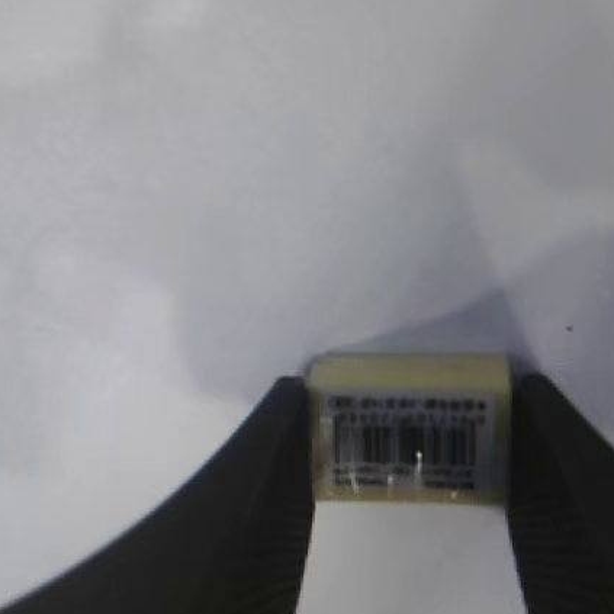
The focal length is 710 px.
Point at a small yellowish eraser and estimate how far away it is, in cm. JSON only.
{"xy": [405, 427], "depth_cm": 10.9}
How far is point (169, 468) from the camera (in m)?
0.130
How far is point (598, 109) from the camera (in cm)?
10.4
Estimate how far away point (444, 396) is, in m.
0.108
